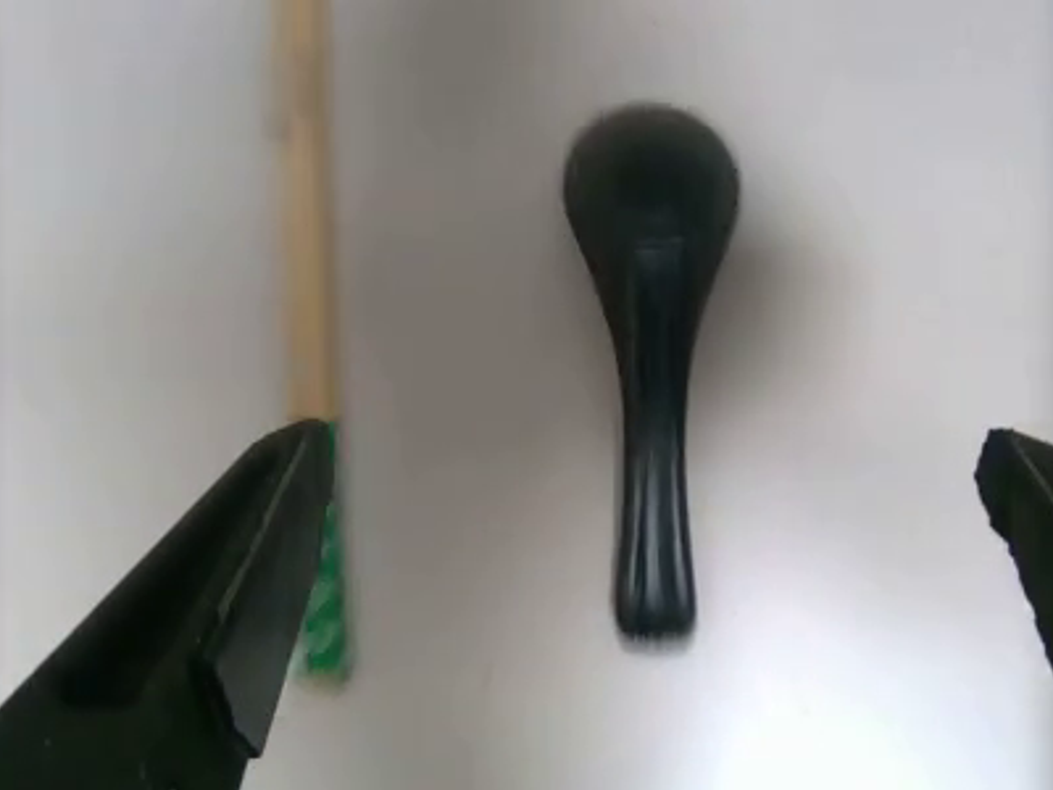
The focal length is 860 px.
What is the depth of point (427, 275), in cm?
26.1
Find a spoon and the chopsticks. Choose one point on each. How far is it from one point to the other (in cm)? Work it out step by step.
Spoon: at (654, 343), depth ≈ 24.8 cm
Chopsticks: at (301, 264), depth ≈ 25.7 cm
Gap across the image ≈ 10.8 cm
Depth gap = 25.7 − 24.8 = 0.9 cm
Distance = √(gap across the image² + depth gap²) = √(10.8² + 0.9²) = 10.8 cm
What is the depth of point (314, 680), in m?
0.27
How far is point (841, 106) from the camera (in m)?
0.25
